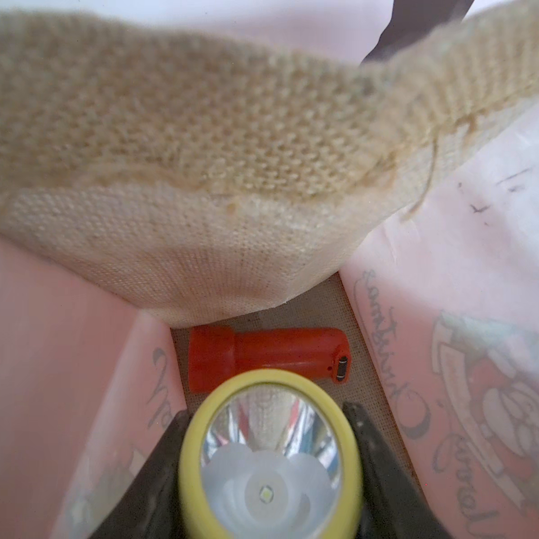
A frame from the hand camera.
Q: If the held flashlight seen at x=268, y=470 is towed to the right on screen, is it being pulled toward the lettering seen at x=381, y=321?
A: yes
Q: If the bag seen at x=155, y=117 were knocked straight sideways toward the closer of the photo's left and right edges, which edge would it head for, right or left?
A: left
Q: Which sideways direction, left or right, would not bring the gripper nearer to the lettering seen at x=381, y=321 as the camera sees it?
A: left
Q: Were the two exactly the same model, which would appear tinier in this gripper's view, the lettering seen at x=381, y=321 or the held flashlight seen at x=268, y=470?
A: the lettering
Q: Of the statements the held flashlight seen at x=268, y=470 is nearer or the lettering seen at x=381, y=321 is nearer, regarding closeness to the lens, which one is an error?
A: the lettering is nearer
